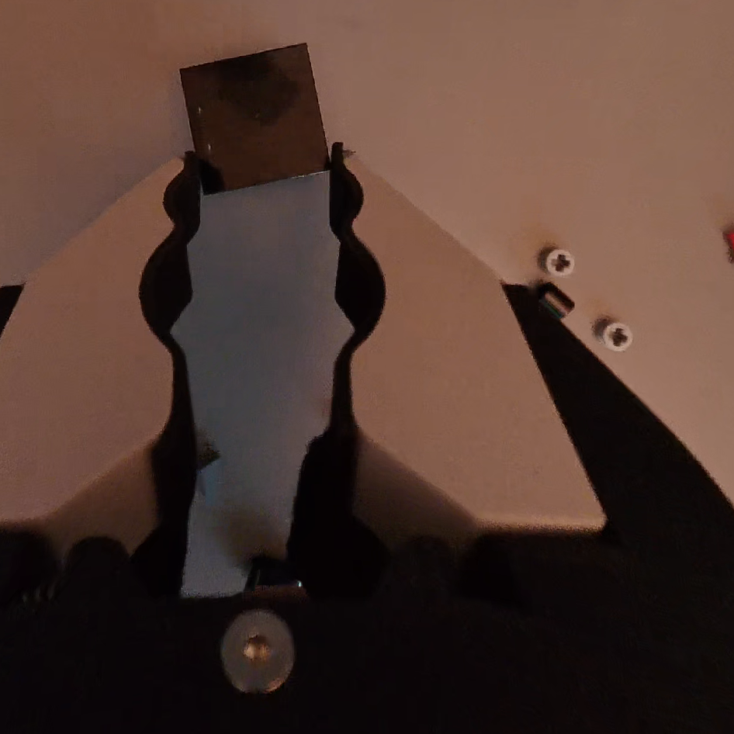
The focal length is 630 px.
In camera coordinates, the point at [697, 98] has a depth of 17.6 cm.
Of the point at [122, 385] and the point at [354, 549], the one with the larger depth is the point at [354, 549].
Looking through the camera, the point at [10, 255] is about 16.0 cm away.
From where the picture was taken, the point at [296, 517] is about 18.6 cm away.
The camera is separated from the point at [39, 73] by 15.0 cm.
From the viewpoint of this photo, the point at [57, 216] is 16.0 cm away.
